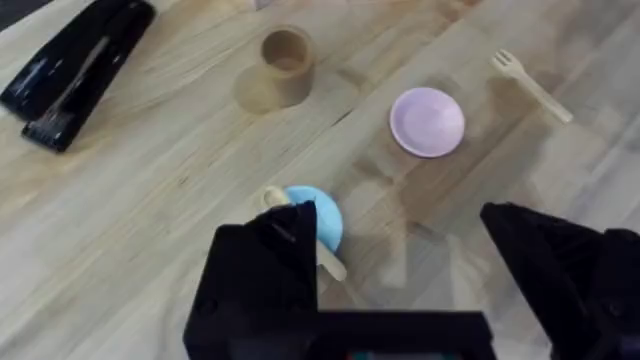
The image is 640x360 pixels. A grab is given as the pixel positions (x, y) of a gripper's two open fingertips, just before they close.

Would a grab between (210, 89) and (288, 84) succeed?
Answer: No

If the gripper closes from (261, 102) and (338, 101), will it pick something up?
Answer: No

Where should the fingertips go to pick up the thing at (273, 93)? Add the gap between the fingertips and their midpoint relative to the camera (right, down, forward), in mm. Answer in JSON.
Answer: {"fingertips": [[247, 68], [323, 68]], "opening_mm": 77, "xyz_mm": [-32, -117, 369]}

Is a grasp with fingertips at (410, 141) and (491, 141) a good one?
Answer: No

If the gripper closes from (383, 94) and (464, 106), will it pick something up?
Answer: No

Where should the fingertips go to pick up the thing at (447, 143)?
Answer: [[391, 99], [458, 151]]

